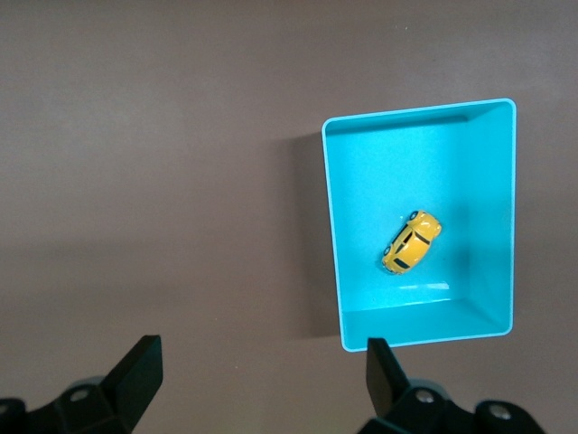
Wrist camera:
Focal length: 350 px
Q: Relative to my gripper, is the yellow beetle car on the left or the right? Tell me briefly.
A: right
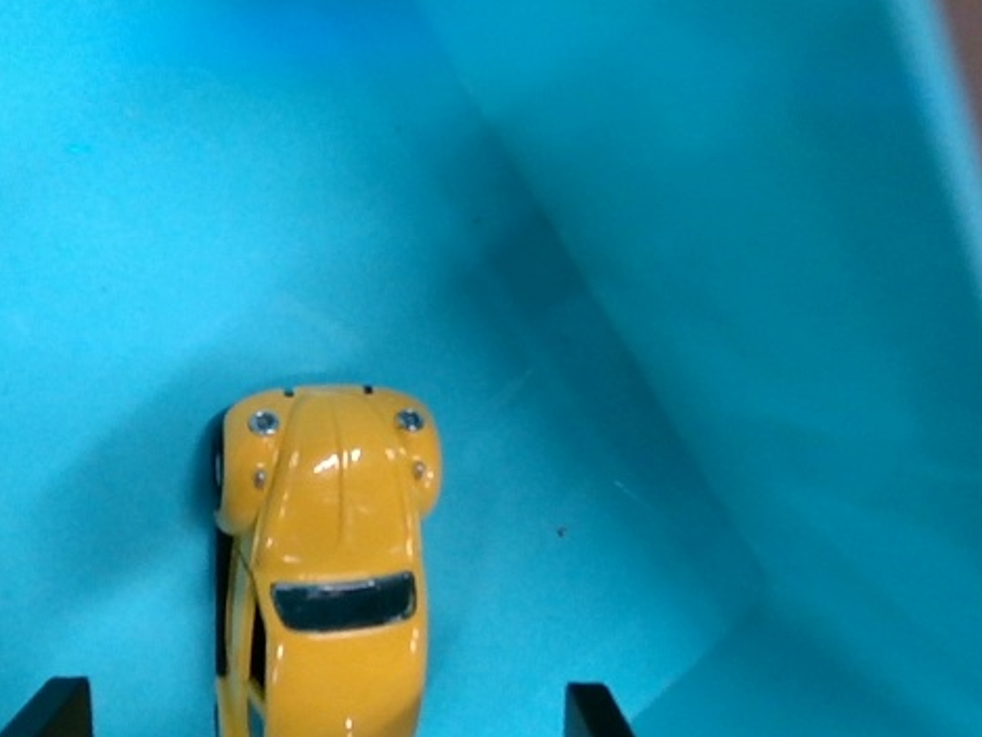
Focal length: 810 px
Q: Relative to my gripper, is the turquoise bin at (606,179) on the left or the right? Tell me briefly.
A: right
